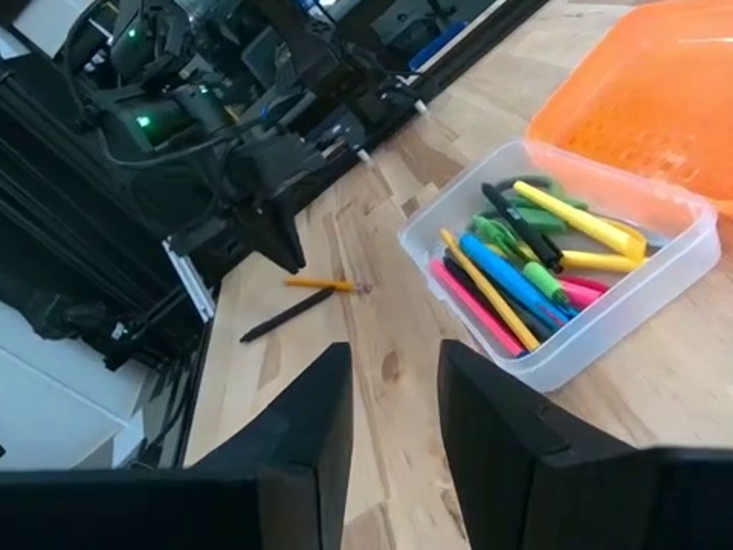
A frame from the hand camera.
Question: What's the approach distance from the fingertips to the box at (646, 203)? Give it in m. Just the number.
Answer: 0.186

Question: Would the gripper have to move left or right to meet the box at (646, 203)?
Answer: right

